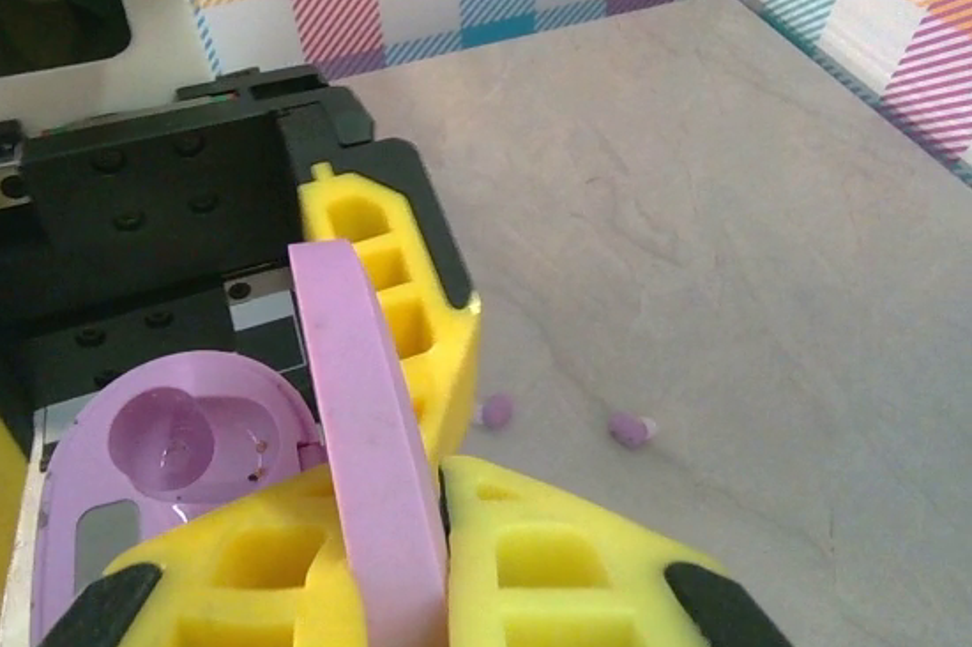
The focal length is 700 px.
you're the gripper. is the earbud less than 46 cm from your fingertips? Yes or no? Yes.
